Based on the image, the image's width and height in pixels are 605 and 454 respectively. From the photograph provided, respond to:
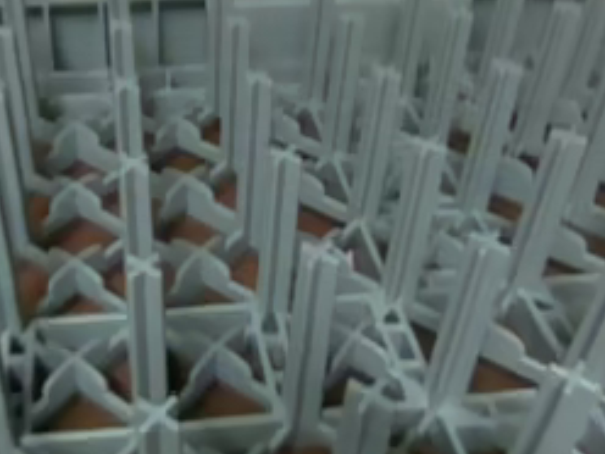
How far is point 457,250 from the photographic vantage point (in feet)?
1.18

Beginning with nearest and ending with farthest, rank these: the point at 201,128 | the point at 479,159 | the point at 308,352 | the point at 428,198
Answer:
1. the point at 308,352
2. the point at 428,198
3. the point at 479,159
4. the point at 201,128

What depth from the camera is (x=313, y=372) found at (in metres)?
0.27

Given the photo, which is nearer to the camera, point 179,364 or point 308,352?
point 308,352

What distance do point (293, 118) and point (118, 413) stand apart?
0.22 meters

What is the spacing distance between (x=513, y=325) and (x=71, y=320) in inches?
7.17

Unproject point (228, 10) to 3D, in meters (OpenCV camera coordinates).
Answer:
(-0.041, -0.116, 0.421)

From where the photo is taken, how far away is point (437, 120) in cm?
44.2

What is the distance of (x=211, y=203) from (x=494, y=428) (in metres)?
0.16

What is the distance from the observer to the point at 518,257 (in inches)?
13.53

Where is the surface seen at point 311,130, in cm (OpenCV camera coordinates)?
(0.4, -5.4, 44.3)

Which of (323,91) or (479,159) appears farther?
(323,91)

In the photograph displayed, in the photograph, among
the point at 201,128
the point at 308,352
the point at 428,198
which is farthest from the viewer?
the point at 201,128

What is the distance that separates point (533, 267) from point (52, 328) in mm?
199

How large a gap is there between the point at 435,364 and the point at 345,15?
226 millimetres

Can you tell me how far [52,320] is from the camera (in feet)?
1.01

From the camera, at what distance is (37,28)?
1.393 feet

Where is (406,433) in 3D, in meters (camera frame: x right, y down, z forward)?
(0.037, 0.075, 0.298)

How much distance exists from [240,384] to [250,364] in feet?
0.05

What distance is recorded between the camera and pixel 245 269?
0.36 meters

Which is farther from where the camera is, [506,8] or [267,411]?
[506,8]

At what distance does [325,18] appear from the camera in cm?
44.9

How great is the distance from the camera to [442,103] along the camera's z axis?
43.9 cm
